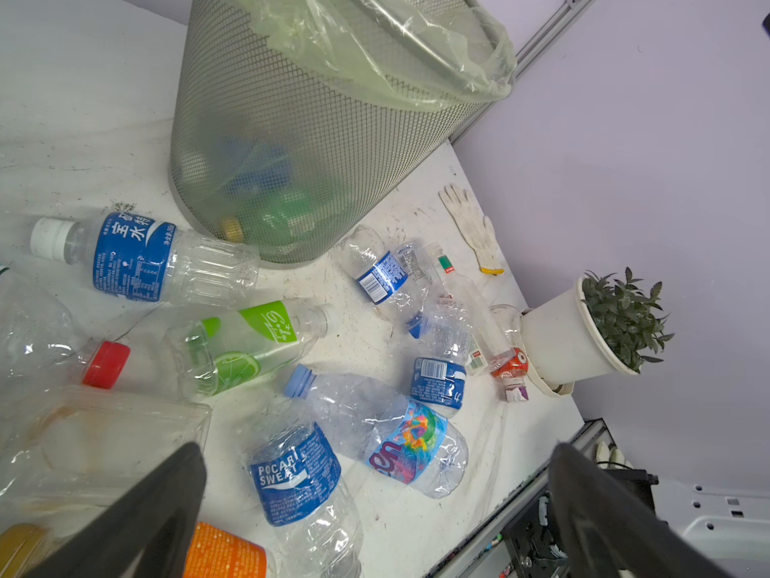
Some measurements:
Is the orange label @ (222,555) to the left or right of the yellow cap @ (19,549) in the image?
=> right
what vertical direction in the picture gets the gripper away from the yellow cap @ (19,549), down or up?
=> up
